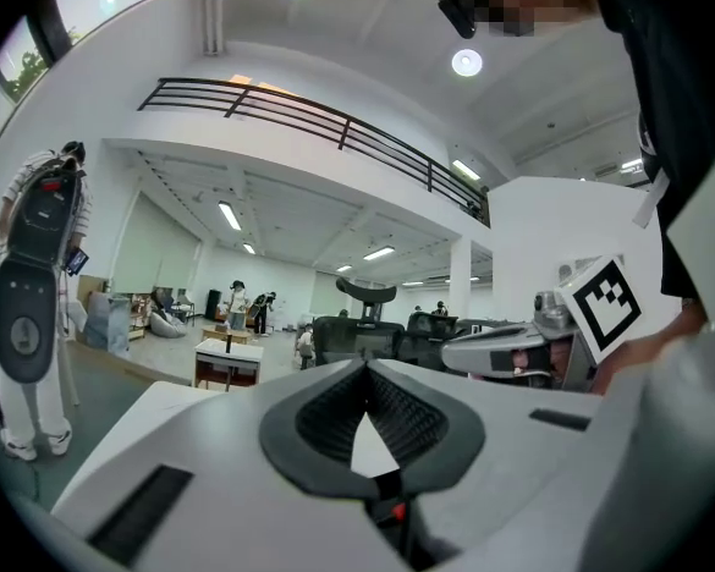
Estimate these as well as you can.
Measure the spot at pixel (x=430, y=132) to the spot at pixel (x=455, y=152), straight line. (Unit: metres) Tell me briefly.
Estimated: 1.03 m.

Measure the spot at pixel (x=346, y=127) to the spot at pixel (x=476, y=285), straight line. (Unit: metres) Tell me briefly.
Estimated: 5.17 m.

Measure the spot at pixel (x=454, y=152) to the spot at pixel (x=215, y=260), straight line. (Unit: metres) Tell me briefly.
Estimated: 7.30 m.

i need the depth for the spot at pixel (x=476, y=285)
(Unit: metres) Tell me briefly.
Roughly 4.91 m from the viewpoint.

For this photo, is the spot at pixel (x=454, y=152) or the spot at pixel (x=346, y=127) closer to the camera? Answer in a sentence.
The spot at pixel (x=346, y=127) is in front.

